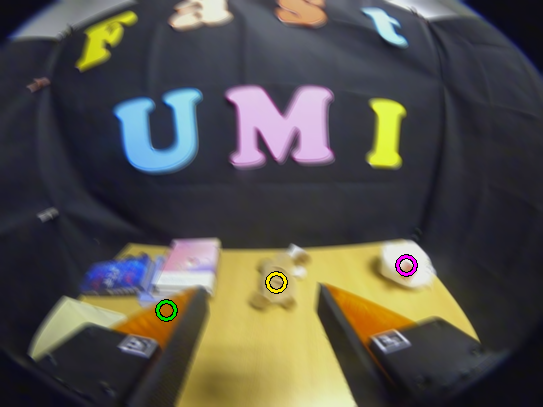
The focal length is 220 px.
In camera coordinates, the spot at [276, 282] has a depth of 55.1 centimeters.
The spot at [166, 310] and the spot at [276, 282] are 48.3 centimeters apart.
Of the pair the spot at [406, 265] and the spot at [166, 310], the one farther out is the spot at [406, 265].
